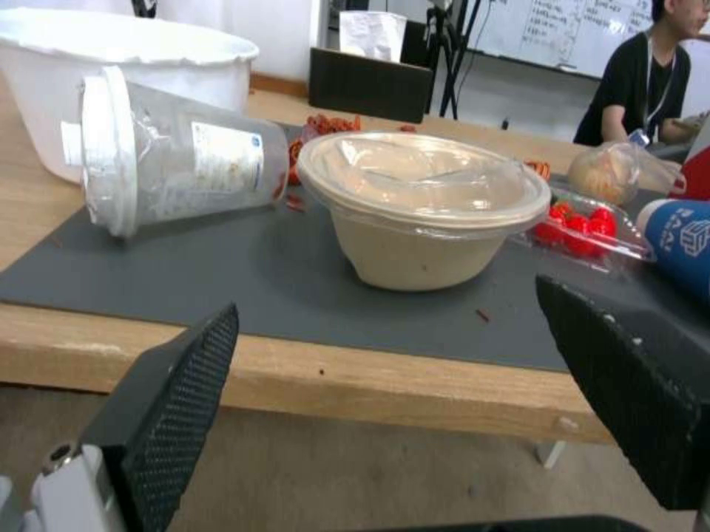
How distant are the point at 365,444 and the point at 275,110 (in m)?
0.817

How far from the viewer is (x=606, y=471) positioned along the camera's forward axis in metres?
1.184

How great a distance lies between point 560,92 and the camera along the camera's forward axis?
2.782 metres

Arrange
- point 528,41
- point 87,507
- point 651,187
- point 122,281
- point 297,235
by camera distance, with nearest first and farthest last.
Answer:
1. point 87,507
2. point 122,281
3. point 297,235
4. point 651,187
5. point 528,41

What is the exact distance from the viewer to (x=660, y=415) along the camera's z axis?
7.1 cm

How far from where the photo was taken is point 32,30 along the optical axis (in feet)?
1.103

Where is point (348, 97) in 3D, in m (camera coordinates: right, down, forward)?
(-0.010, -0.245, 0.678)

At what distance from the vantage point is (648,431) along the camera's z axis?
0.242 ft

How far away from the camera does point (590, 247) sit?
0.358 metres

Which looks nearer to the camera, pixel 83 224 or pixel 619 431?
pixel 619 431

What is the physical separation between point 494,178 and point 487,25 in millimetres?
2525

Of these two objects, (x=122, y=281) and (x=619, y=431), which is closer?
(x=619, y=431)

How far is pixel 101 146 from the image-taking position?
228 mm

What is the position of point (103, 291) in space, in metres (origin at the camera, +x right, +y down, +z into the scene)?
(-0.165, 0.010, 0.236)

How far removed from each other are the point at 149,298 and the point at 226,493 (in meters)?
0.867

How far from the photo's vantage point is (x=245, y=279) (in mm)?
266

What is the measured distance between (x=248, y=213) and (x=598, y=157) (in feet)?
1.597

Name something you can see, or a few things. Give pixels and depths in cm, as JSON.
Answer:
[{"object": "beige dish", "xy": [421, 215], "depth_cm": 21.1}]
